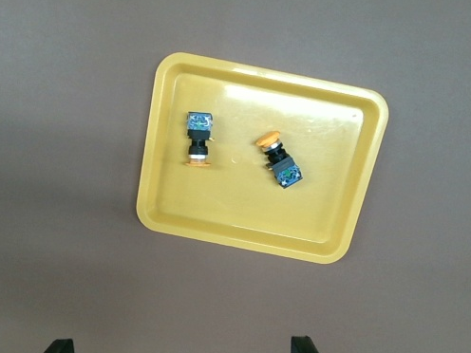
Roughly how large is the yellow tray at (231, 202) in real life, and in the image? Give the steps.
True size ~ 33.2 cm
Edge pixels: (146, 137), (367, 181)
Apparent size = sqrt((367 - 146)**2 + (181 - 137)**2) = 225 px
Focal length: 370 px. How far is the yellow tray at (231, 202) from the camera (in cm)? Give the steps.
Distance = focal length * true size / apparent size = 370 * 33.2 / 225 = 54.6 cm
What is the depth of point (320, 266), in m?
0.595
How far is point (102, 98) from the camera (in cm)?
55.5
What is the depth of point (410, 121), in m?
0.534
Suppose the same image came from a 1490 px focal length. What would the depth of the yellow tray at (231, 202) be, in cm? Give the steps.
Distance = focal length * true size / apparent size = 1490 * 33.2 / 225 = 219.9 cm
